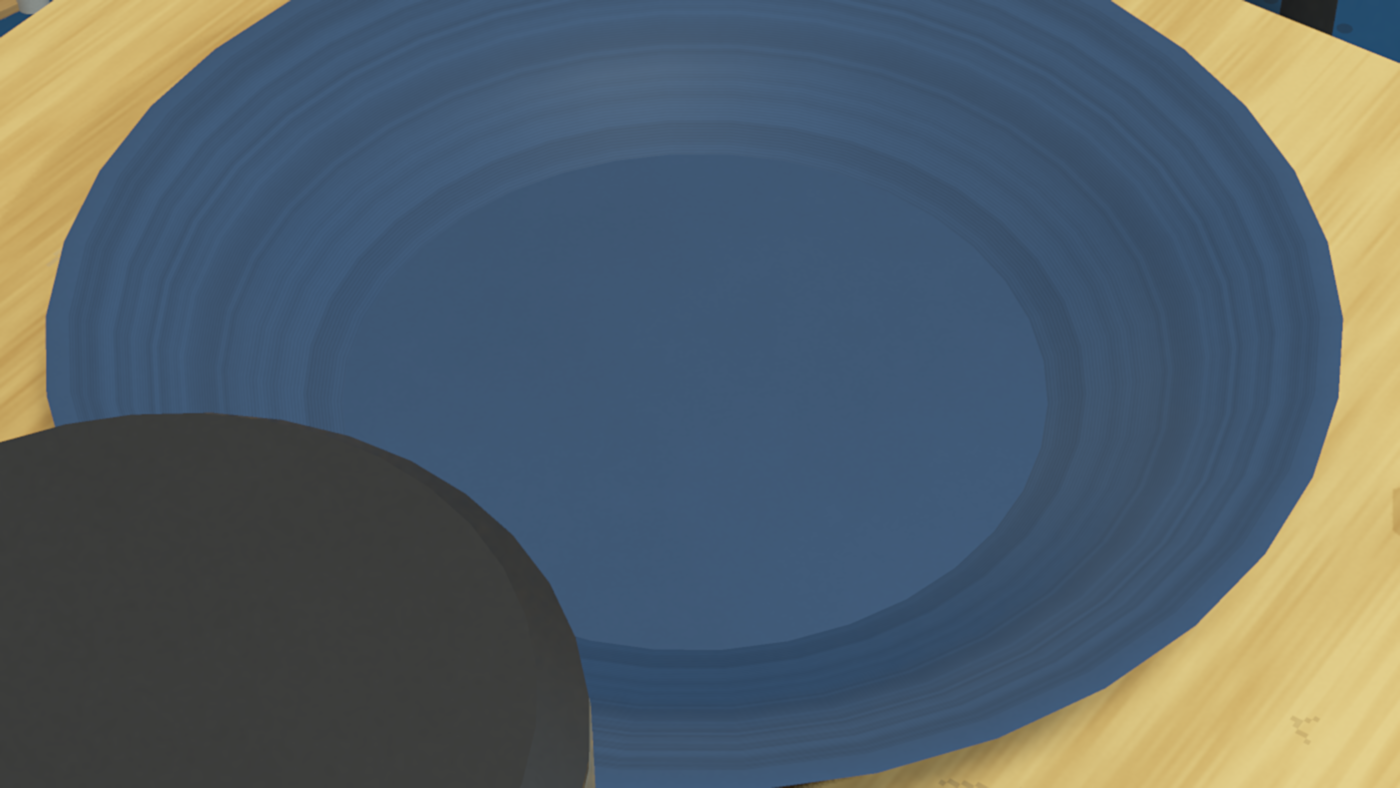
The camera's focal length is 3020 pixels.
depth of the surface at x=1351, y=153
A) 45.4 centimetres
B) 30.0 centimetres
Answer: A
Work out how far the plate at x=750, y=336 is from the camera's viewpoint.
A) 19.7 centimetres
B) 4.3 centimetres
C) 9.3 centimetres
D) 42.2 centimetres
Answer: D
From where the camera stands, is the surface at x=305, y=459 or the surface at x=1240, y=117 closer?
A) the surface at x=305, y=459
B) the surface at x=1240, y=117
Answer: A
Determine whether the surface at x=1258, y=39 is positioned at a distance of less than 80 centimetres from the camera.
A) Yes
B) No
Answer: A
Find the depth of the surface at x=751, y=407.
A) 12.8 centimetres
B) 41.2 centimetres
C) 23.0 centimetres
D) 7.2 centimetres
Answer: B
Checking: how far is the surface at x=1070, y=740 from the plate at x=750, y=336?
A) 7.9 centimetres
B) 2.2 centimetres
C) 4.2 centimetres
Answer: A
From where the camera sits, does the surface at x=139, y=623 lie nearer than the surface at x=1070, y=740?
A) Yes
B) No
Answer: A
